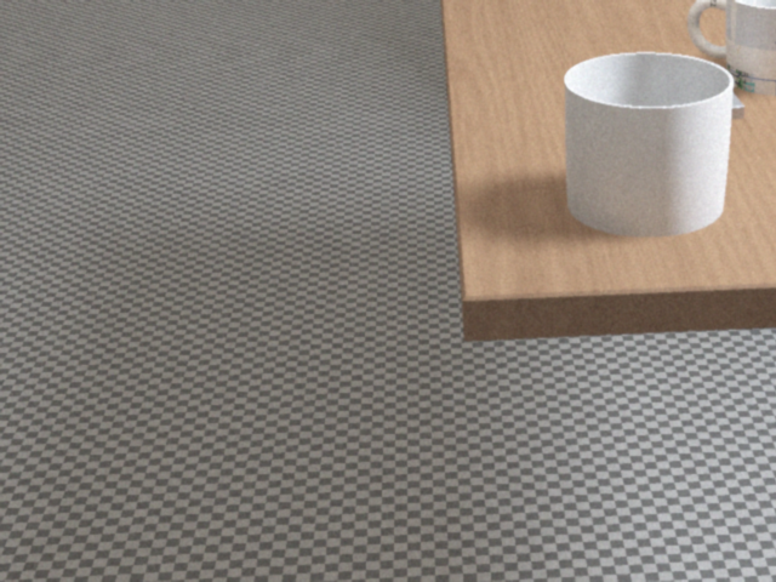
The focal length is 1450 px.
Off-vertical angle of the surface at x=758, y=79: 6 degrees
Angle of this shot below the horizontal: 27 degrees
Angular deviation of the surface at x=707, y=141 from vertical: 1 degree
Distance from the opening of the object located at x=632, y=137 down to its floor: 81 millimeters
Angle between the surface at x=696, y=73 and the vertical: 0 degrees
